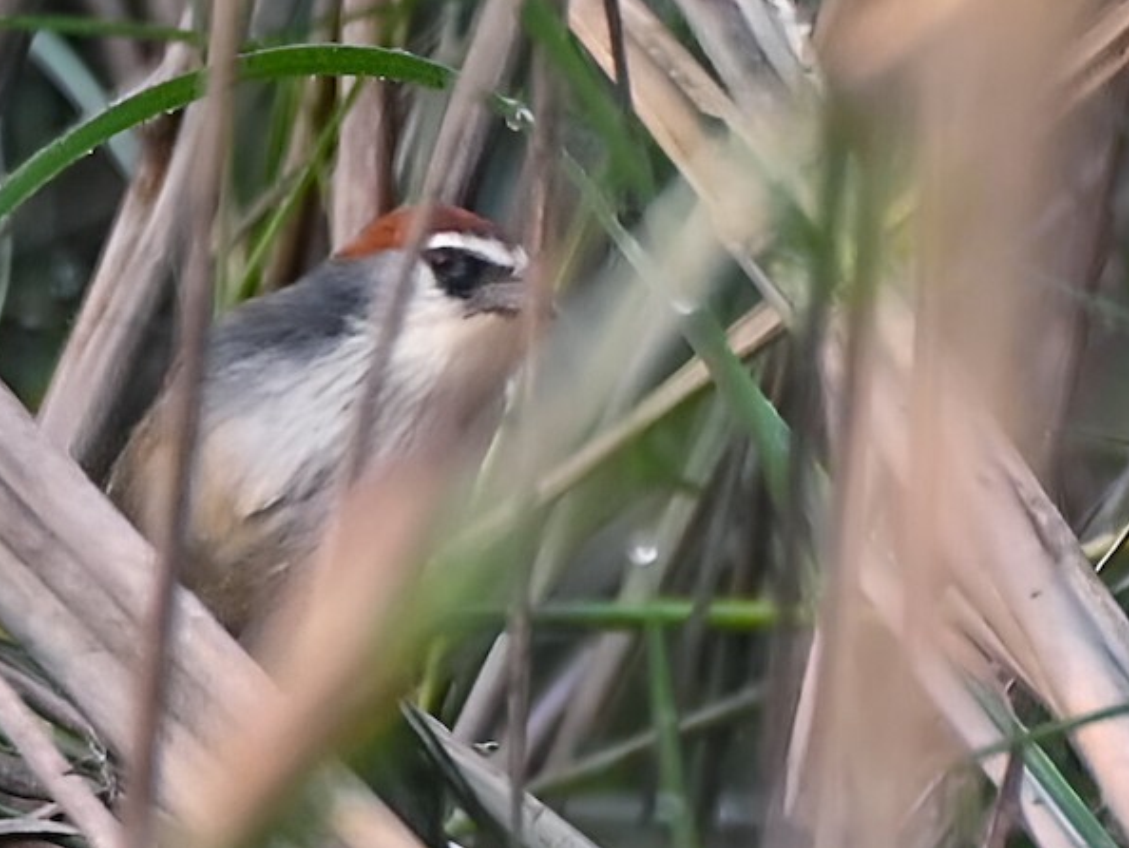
Please report the distance between the lens and the bird.
[A] 56.5cm
[B] 7.6cm
[C] 14.8cm
[D] 28.9cm
-> A
